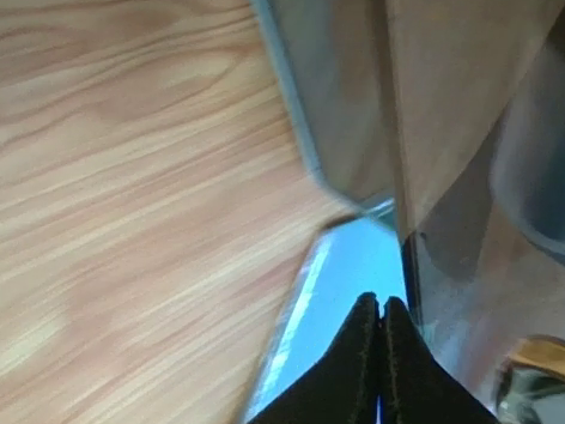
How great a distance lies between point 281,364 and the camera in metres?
0.36

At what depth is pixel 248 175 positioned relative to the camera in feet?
0.82

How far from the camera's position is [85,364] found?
23.4 cm

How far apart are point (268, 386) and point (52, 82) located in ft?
0.74

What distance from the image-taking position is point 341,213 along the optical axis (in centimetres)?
33.0

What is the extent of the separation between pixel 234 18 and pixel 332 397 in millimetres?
130

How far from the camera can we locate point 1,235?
0.18 m

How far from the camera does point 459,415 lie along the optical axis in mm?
87

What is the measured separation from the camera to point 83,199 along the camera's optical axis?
0.19 metres

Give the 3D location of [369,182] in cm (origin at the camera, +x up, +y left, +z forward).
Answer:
(1.2, -3.7, 32.0)

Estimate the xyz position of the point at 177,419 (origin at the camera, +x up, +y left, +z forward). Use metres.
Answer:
(-0.081, 0.040, 0.311)

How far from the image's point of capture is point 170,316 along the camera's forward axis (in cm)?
26.0

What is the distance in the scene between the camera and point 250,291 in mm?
300

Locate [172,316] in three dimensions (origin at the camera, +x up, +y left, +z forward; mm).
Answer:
(-34, 35, 262)

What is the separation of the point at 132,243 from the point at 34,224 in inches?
1.53
